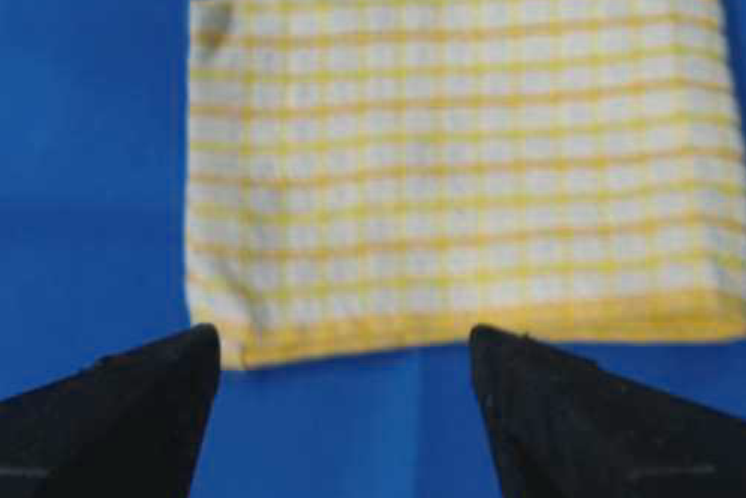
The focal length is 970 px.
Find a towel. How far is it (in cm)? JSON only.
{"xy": [471, 147], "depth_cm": 32.3}
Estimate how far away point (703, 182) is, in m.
0.304
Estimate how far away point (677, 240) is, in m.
0.298
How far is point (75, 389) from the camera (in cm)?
11.3
